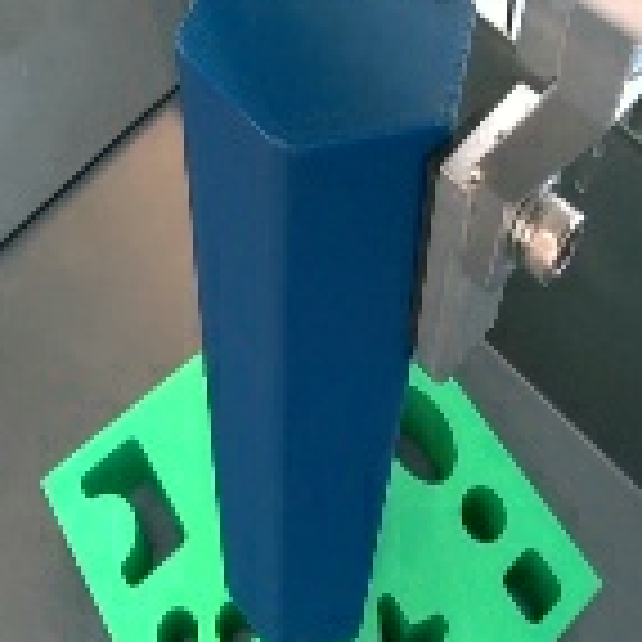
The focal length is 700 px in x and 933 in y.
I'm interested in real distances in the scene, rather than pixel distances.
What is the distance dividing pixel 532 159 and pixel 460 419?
0.331 m

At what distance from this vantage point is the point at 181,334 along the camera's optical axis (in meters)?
0.503

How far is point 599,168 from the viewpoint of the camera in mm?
410

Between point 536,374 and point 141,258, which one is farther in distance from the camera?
point 141,258

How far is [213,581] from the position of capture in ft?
1.248

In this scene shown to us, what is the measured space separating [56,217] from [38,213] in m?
0.014

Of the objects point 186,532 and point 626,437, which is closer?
point 186,532

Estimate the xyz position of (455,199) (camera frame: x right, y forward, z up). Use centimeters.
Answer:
(2.1, 11.2, 1.4)

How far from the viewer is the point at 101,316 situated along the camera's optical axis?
50.7cm

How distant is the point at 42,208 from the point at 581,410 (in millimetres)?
415

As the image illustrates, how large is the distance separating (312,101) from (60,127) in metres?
0.486

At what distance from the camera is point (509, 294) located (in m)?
0.485

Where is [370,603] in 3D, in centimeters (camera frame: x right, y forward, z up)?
(2.7, 37.7, -11.6)

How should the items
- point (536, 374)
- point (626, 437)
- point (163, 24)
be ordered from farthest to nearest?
point (163, 24) > point (536, 374) > point (626, 437)

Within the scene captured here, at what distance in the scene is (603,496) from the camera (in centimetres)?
46.3

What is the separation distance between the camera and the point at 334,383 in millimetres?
145

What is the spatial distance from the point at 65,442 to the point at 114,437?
0.072 metres

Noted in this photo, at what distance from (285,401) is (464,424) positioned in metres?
0.297

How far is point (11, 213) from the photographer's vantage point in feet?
1.732

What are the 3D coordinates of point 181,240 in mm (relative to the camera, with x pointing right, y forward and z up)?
(-106, 536, 46)

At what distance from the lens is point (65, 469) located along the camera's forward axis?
40.5 centimetres

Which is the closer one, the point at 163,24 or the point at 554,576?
the point at 554,576

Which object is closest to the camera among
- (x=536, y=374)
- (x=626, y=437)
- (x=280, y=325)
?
(x=280, y=325)
